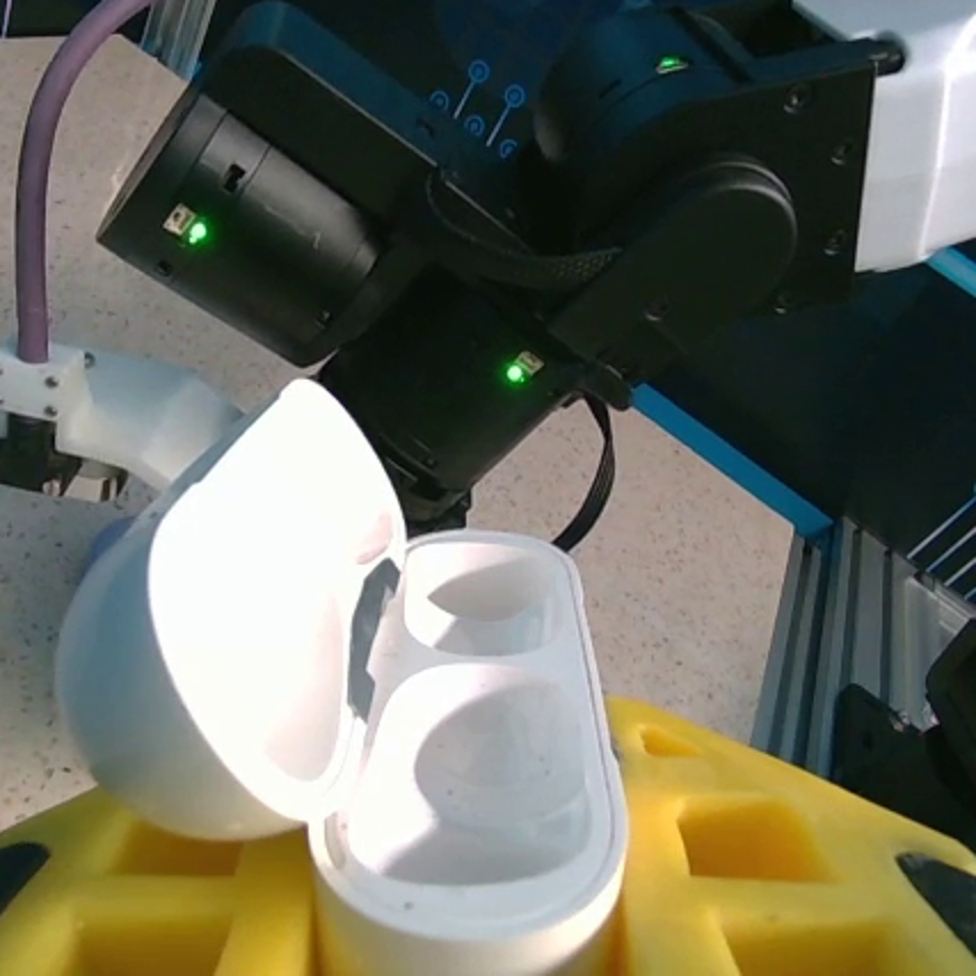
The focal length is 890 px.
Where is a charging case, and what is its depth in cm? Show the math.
Pixel: (280, 666)
Opposite edges: (144, 515), (613, 902)
Size in pixels = sqrt((613 - 144)**2 + (902 - 515)**2) = 608 px
Real size ~ 4.0 cm
Distance from the camera = focal length * real size / size in pixels = 890 * 4.0 / 608 = 5.9 cm
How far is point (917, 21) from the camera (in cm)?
18.7
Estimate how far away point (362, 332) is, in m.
0.235
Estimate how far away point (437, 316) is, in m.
0.222
